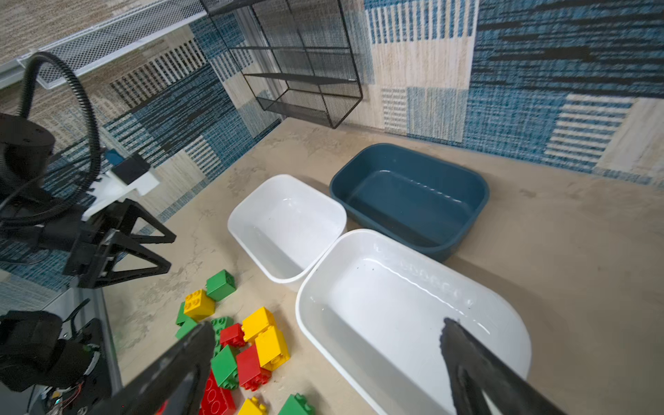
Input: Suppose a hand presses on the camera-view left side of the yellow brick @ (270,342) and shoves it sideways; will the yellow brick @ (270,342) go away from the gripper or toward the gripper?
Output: toward the gripper
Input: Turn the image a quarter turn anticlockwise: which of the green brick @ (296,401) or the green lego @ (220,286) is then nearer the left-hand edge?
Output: the green lego
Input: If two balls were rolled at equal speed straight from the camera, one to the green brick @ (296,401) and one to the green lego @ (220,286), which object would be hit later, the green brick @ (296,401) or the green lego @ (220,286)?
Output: the green lego
